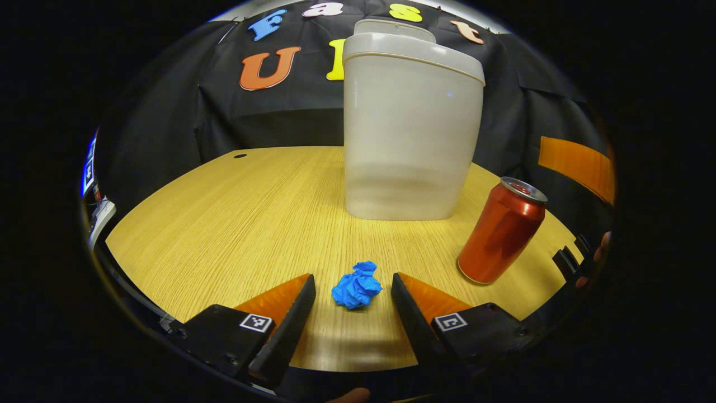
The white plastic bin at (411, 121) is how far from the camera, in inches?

Around 6.9 inches.

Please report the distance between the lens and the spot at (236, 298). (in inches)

The depth is 4.6 inches.

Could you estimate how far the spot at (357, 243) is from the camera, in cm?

It's about 20.6 centimetres away.

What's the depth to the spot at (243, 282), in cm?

Estimated at 13.6 centimetres.

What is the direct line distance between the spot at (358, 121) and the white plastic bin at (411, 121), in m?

Around 0.060 metres, point to point.

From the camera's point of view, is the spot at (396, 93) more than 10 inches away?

no

